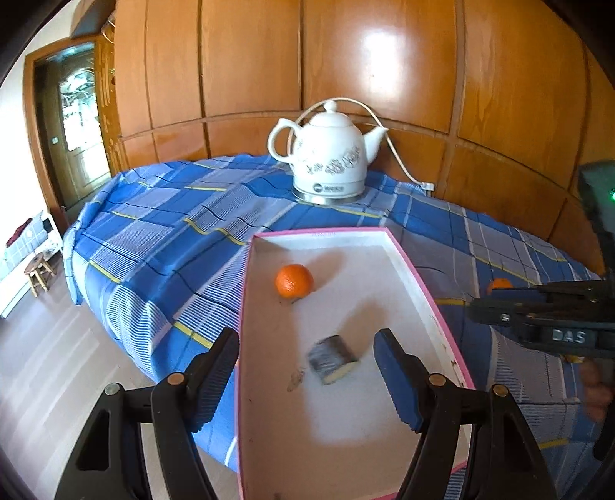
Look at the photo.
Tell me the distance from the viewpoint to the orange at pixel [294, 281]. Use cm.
23.5 centimeters.
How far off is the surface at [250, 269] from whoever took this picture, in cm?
26.7 centimeters.
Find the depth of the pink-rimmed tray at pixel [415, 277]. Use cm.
24.5 centimeters.
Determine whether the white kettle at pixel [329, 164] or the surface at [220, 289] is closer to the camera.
The surface at [220, 289].
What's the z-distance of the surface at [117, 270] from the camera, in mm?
297 millimeters.
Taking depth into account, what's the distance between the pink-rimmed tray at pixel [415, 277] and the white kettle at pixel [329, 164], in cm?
25.4 centimeters.
